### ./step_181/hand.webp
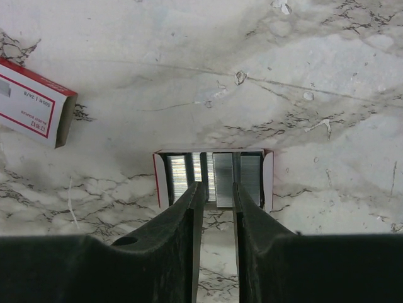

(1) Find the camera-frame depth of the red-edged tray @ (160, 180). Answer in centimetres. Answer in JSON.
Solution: {"answer_cm": 18.4}
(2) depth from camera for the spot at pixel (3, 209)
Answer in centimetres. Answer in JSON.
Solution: {"answer_cm": 23.1}
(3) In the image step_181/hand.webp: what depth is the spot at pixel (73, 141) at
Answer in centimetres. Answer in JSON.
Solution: {"answer_cm": 19.9}
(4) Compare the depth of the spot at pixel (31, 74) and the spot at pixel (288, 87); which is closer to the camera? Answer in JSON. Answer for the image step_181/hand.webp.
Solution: {"answer": "spot at pixel (288, 87)"}
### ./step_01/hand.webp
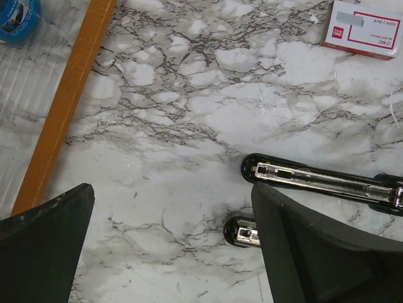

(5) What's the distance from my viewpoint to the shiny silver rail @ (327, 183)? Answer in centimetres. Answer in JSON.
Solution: {"answer_cm": 24.7}
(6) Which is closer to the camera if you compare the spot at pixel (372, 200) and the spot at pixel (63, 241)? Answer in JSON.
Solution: {"answer": "spot at pixel (63, 241)"}
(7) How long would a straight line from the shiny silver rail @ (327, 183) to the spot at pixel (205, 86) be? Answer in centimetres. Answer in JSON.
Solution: {"answer_cm": 14.2}
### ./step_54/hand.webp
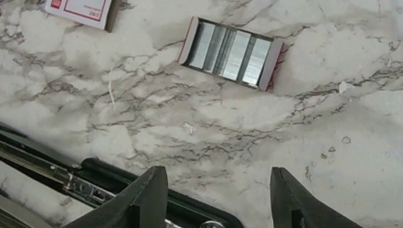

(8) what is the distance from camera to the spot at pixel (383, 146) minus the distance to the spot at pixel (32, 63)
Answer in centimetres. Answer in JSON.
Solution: {"answer_cm": -12.9}
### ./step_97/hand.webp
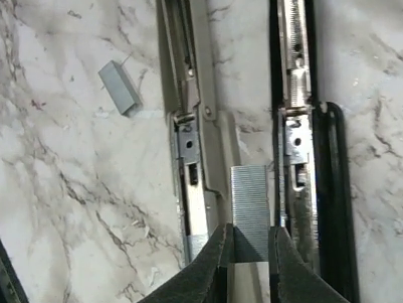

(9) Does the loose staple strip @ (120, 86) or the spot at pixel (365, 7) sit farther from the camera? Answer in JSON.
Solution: {"answer": "loose staple strip @ (120, 86)"}
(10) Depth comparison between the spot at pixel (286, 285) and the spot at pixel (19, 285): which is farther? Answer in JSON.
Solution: {"answer": "spot at pixel (19, 285)"}
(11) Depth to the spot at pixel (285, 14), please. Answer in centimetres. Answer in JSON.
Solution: {"answer_cm": 21.5}
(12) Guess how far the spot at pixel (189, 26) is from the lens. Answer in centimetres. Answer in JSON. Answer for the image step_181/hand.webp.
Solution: {"answer_cm": 16.0}
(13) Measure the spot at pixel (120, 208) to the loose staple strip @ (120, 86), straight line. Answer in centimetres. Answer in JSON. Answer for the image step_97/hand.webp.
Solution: {"answer_cm": 7.5}
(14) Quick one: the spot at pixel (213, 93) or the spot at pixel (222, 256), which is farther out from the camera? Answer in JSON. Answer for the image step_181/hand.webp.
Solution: {"answer": "spot at pixel (222, 256)"}
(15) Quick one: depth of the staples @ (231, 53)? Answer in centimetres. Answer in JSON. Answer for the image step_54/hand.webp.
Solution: {"answer_cm": 29.9}
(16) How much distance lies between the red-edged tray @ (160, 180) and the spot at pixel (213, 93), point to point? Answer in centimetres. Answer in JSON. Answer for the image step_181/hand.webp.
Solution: {"answer_cm": 6.6}
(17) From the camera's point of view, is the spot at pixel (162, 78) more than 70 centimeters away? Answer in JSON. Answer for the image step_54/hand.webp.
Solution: {"answer": false}
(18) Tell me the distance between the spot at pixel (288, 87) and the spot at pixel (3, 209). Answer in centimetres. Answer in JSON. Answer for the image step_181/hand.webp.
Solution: {"answer_cm": 23.5}
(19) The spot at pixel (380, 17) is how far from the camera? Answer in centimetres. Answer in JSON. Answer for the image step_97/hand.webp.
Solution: {"answer_cm": 21.7}
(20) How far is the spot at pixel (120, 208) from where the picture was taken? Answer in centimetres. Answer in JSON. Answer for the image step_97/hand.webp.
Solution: {"answer_cm": 27.5}
